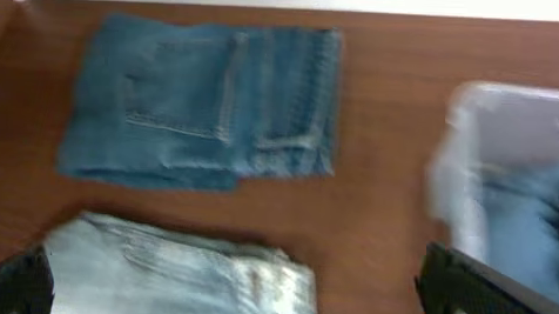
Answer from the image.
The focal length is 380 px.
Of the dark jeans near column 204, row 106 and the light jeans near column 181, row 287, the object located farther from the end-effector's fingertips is the dark jeans.
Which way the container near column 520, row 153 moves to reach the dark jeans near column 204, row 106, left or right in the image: left.
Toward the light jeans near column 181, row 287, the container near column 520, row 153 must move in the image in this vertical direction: down.
